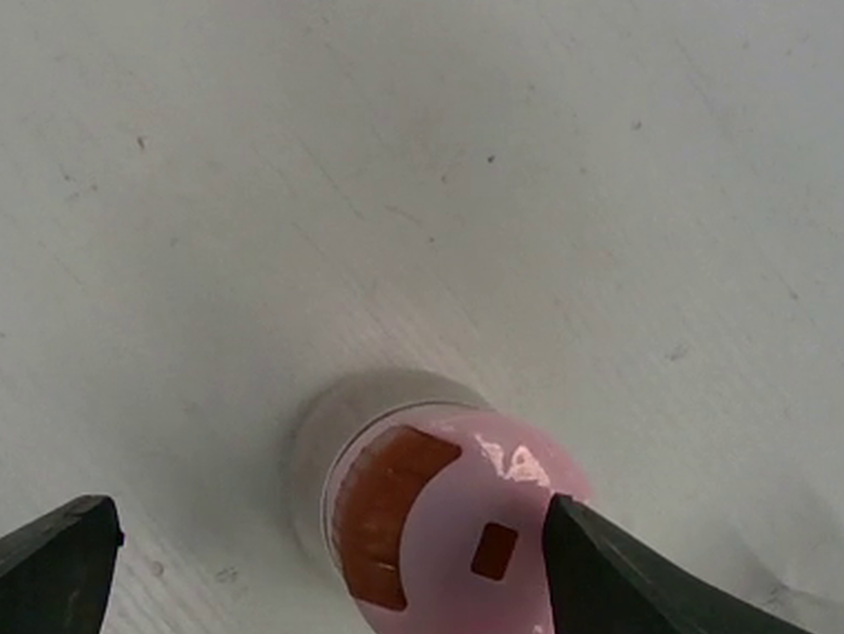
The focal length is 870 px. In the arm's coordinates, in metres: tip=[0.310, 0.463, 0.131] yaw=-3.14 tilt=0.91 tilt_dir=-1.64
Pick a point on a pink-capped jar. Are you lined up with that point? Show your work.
Pink-capped jar: pixel (431, 529)
Where the gripper would land if lowered vertically: (327, 515)
Gap right in the image: about 0.017 m
Gap up in the image: about -0.001 m
Image right, in the arm's axes = (cos(yaw), sin(yaw)) = (cos(-3.14), sin(-3.14)) = (-1.000, -0.002)
Image up, in the arm's axes = (-sin(yaw), cos(yaw)) = (0.002, -1.000)
Move = gap right * image right + gap up * image up = 0.017 * (-1.000, -0.002) + (-0.001) * (0.002, -1.000) = (-0.017, 0.001) m
Goal = tip + move = (0.310, 0.463) + (-0.017, 0.001) = (0.293, 0.464) m
Distance to move = sqrt((-0.017)^2 + 0.001^2) = 0.017 m
Lined up (within 0.02 m)? 0.017 < 0.02, so yes
